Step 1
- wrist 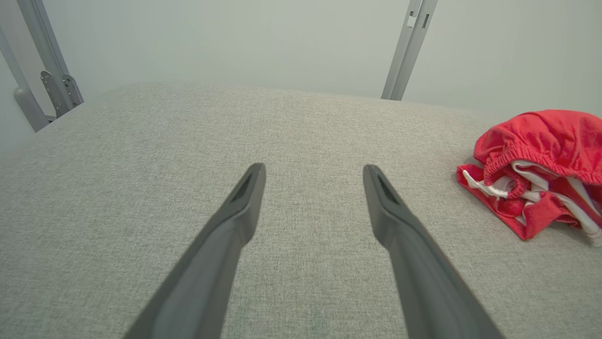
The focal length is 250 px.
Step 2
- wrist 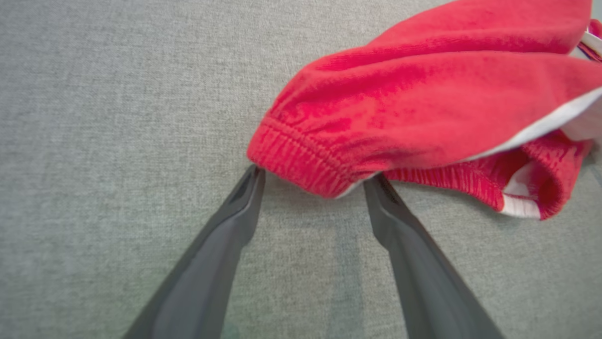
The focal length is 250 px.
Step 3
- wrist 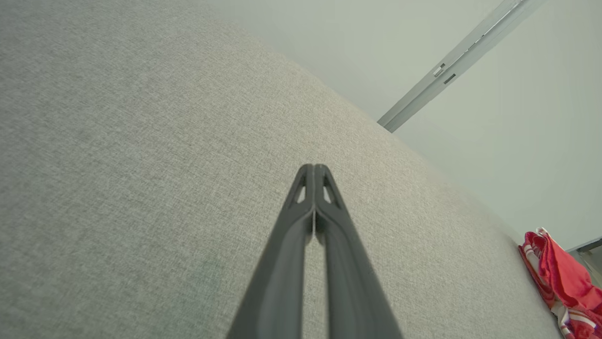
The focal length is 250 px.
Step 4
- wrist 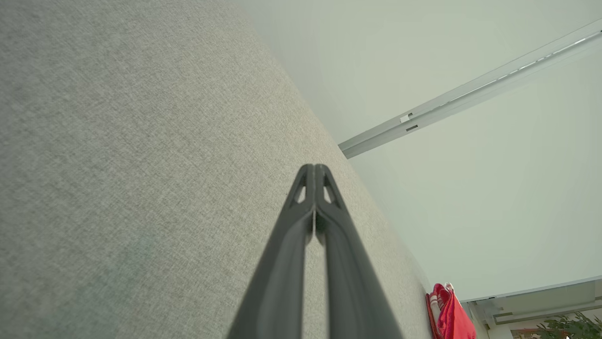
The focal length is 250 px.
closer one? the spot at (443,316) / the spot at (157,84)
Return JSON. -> {"value": "spot at (157,84)"}
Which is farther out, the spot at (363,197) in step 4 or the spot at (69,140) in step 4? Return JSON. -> {"value": "spot at (363,197) in step 4"}
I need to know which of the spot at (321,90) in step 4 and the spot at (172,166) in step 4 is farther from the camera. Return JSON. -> {"value": "spot at (321,90) in step 4"}
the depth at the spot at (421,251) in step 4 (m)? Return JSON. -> {"value_m": 1.050}
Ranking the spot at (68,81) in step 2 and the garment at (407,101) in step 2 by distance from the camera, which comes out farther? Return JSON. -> {"value": "spot at (68,81) in step 2"}
